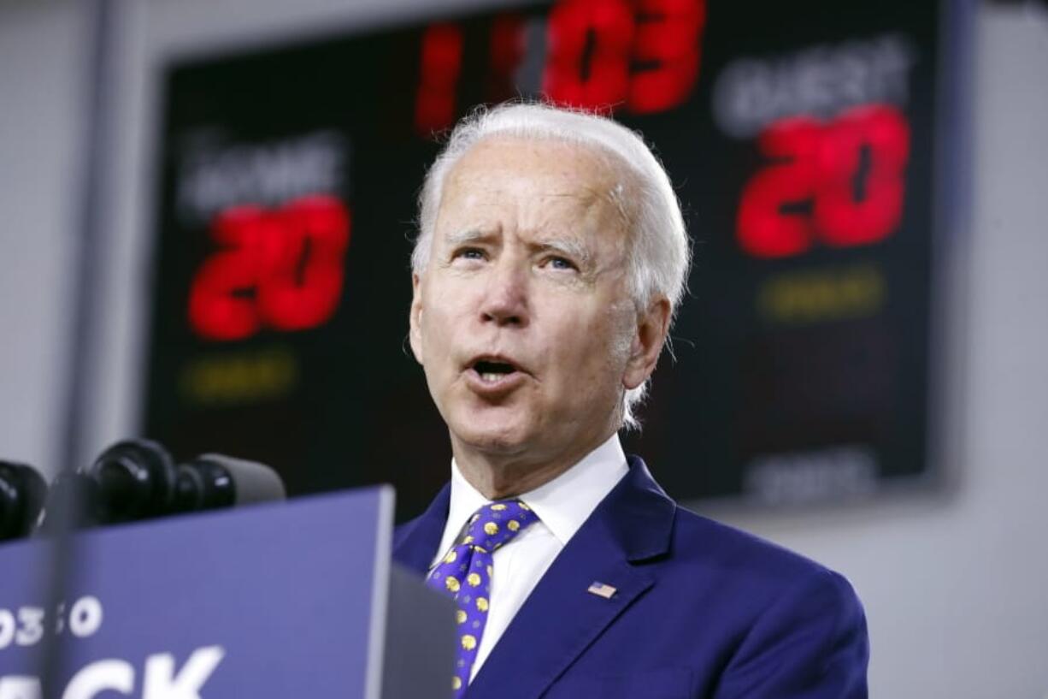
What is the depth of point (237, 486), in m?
5.796
